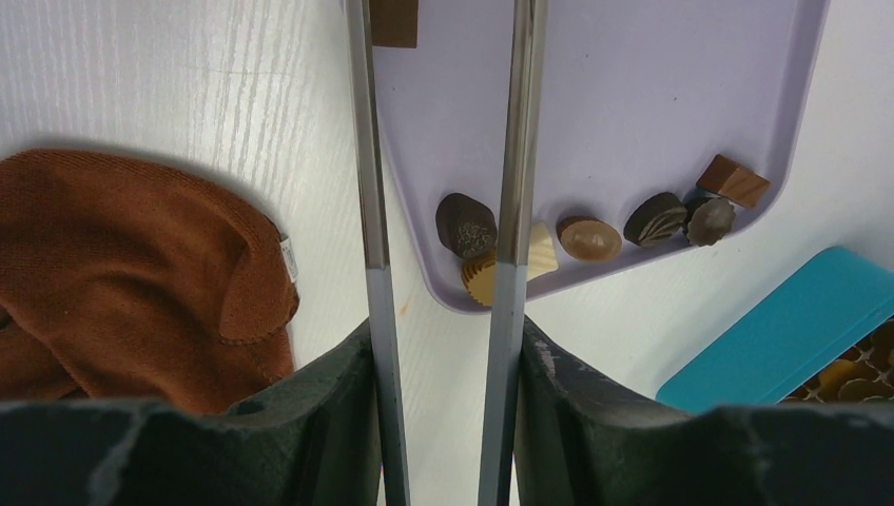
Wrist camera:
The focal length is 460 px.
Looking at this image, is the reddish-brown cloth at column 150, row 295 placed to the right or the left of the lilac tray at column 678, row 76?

left

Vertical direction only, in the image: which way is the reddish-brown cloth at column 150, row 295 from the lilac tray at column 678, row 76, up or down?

down

